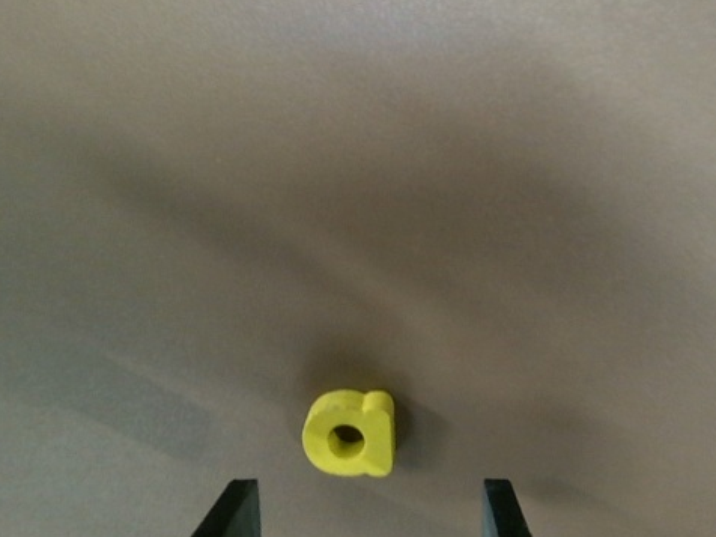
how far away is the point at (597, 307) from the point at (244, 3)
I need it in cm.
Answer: About 11.1 centimetres
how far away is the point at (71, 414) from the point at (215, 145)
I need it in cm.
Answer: About 9.6 centimetres
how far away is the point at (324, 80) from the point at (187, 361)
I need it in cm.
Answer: About 8.6 centimetres
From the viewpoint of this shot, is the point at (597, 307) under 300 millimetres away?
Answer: Yes
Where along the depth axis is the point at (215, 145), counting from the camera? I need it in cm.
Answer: About 14.1 centimetres
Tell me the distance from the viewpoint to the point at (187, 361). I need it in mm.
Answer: About 166 millimetres
